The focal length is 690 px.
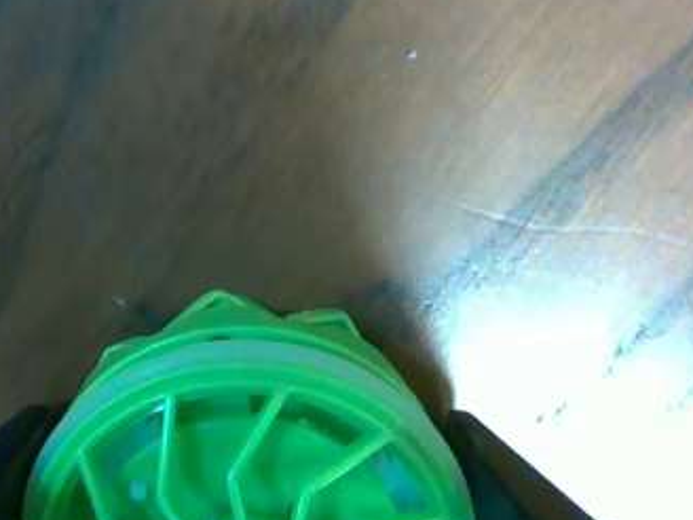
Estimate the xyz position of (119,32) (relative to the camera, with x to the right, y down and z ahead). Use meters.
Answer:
(-0.029, -0.029, 0.082)

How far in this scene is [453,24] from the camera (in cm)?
8.8

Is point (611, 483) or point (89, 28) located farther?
point (611, 483)

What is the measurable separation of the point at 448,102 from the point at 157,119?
0.124ft

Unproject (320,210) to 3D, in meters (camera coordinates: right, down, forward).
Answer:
(-0.004, -0.007, 0.092)

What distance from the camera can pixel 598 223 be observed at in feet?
0.318

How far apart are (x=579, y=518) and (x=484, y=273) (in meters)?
0.035

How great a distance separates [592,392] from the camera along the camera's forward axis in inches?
4.07

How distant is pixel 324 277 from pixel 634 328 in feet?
0.142

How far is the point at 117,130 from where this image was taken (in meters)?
0.085

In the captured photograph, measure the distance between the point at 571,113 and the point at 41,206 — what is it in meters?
0.071

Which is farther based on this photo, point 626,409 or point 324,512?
point 626,409

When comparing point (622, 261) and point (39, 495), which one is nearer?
point (39, 495)

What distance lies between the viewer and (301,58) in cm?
8.6

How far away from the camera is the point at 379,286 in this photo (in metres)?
0.095

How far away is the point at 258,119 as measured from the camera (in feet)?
0.287

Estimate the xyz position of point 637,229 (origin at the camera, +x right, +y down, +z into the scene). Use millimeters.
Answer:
(38, -4, 98)

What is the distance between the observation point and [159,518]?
7.8 cm

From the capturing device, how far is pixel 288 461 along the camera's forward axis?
7.9 cm

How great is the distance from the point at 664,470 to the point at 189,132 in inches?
3.27

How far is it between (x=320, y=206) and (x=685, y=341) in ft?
0.178
